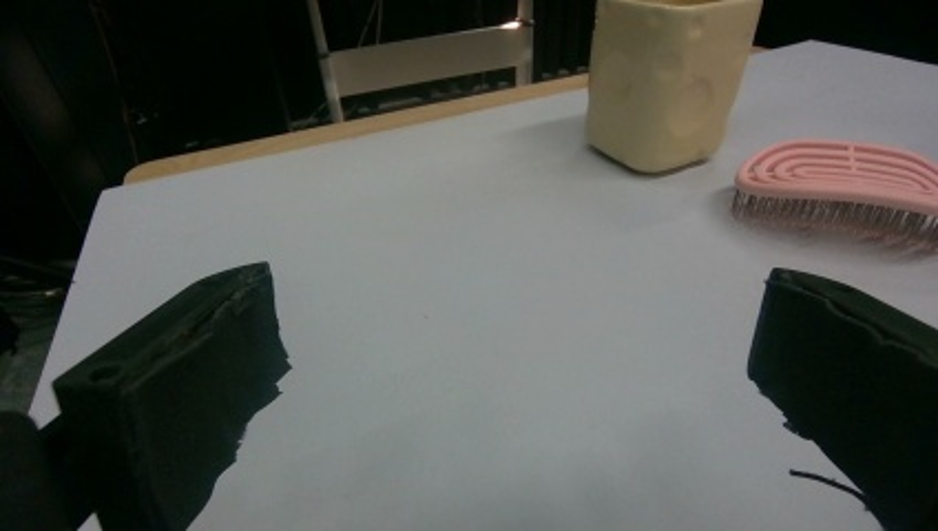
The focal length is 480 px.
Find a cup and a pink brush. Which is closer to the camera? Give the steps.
Cup: pixel (673, 45), depth: about 28.6 cm
Pink brush: pixel (857, 189), depth: about 25.6 cm
Comparison: 25.6 < 28.6
Closer to the camera: pink brush
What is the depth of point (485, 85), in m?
2.056
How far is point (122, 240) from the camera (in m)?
0.311
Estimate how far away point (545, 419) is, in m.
0.193
